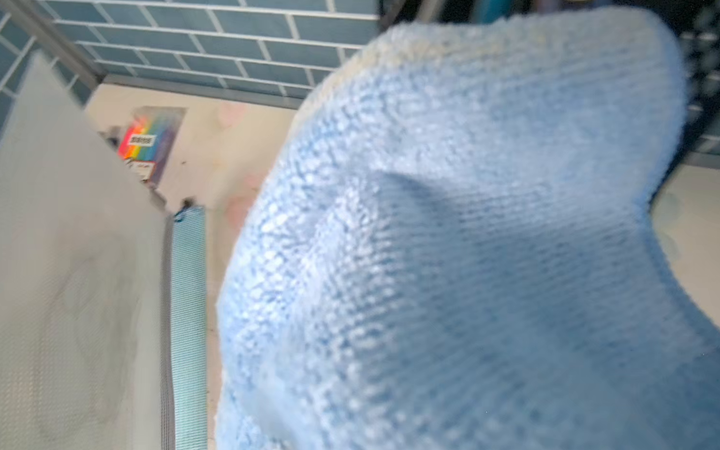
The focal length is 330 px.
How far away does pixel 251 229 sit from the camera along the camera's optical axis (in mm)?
75

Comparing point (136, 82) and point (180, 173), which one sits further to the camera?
point (136, 82)

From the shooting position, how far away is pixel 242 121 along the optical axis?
54.7 cm

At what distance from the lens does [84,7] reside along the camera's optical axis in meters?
0.508

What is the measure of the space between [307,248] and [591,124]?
2.35 inches

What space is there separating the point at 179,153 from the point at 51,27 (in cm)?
30.8

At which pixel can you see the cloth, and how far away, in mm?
[475,261], 67 mm

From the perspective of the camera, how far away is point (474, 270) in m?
0.066

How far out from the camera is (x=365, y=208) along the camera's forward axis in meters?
0.062

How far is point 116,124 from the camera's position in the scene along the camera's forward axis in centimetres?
57.6

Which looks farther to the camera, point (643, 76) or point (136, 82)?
point (136, 82)

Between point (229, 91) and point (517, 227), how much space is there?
0.617 meters

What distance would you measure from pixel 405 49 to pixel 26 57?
0.763m

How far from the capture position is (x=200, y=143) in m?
0.540

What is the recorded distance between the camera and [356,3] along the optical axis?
399 mm

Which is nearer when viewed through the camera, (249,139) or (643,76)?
(643,76)

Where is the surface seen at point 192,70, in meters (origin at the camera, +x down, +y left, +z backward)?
(-0.261, 0.306, -0.577)

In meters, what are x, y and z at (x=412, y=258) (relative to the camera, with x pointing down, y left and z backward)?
(0.006, -0.009, -0.061)
